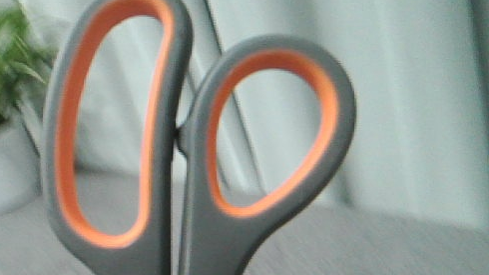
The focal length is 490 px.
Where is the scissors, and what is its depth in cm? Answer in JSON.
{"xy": [223, 233], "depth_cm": 11.8}
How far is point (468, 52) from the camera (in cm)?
39.4
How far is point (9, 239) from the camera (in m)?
0.798
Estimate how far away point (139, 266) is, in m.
0.116
